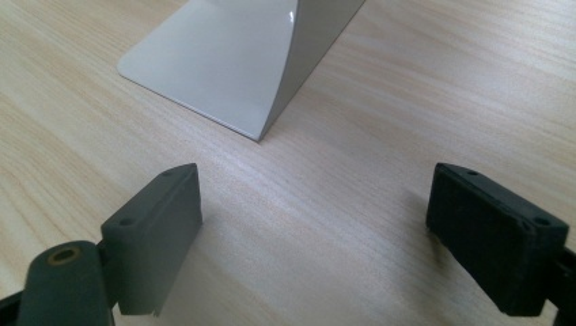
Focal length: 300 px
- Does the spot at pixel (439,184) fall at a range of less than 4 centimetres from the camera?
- No.
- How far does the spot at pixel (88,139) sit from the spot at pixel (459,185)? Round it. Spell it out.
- Fourteen centimetres.
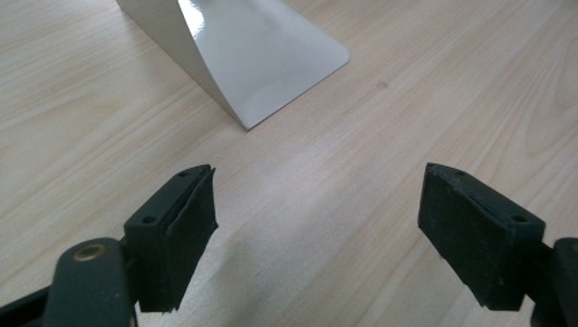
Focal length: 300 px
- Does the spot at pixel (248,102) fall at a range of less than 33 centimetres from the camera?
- Yes.
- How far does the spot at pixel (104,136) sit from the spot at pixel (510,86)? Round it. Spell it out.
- Twenty-three centimetres.
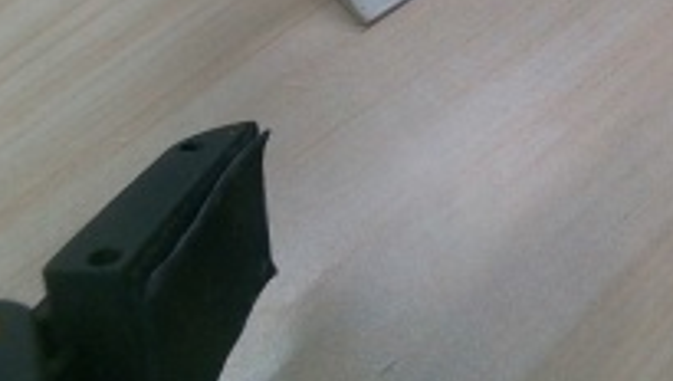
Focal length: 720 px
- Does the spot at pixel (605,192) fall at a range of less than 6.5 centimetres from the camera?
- No.
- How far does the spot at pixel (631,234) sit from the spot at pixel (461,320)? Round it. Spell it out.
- Four centimetres.
